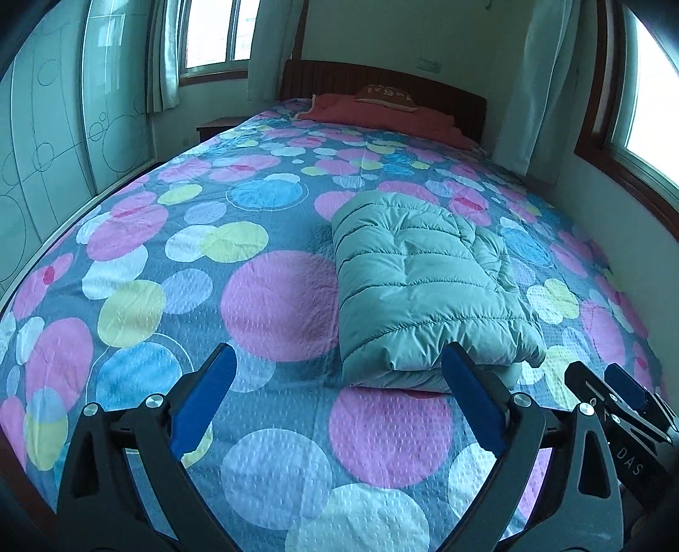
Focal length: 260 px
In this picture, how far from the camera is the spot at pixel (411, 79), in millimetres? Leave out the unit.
1377
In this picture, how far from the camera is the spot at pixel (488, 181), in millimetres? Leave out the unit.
815
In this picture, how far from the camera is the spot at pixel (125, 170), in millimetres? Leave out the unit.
1548
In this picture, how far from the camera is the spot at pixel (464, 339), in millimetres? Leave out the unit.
190
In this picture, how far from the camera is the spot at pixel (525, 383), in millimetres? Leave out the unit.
248
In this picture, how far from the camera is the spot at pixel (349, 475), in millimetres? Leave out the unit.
164
